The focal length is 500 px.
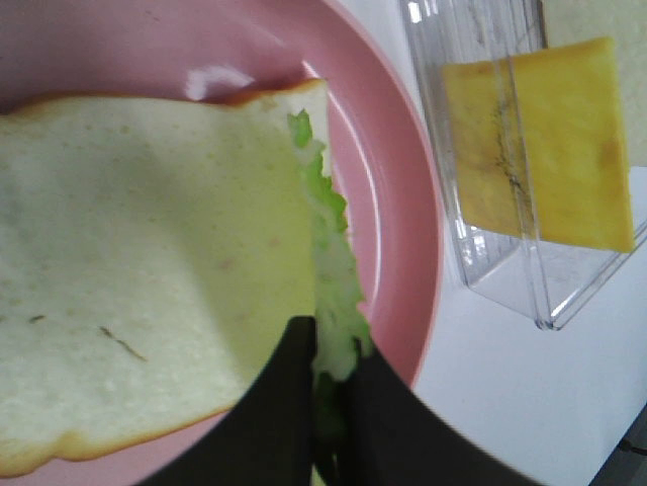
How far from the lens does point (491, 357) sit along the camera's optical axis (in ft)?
0.991

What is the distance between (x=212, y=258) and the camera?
0.499ft

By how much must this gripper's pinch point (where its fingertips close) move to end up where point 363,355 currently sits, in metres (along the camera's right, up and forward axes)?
(0.008, 0.006, -0.025)

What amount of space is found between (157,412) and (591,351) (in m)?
0.348

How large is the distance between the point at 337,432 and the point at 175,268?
0.076m

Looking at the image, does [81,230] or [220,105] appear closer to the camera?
[81,230]

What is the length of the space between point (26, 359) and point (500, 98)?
0.181 meters

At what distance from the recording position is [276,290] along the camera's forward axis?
0.548 feet

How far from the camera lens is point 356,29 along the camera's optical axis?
0.165m

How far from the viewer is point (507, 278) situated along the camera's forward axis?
28.0cm

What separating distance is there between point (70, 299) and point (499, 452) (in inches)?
11.51

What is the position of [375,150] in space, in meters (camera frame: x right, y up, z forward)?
(0.022, 0.028, 0.201)

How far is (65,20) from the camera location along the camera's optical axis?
135 mm

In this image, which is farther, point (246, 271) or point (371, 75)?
point (371, 75)

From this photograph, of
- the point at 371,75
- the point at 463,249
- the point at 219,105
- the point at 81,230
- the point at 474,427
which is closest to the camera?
the point at 81,230

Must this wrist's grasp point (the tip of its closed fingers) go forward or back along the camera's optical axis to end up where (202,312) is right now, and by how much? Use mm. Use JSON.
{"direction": "forward", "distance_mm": 31}

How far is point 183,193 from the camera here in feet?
0.474

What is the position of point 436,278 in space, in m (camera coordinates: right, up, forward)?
(0.049, -0.025, 0.212)

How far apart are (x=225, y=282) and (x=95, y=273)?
0.038 metres

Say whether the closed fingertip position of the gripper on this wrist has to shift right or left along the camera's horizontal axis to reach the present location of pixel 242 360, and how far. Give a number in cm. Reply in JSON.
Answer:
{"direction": "left", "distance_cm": 2.6}

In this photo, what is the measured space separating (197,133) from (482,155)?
5.17 inches

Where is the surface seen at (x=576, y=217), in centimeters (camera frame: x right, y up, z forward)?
(10.1, 0.1, 20.0)

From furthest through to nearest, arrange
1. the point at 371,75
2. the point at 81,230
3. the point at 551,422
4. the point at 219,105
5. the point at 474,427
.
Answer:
the point at 551,422 > the point at 474,427 > the point at 371,75 > the point at 219,105 > the point at 81,230

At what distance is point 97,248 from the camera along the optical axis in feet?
0.433

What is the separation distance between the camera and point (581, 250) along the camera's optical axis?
284 millimetres

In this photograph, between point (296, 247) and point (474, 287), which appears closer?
point (296, 247)

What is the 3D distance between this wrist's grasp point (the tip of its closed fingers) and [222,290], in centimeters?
4.8
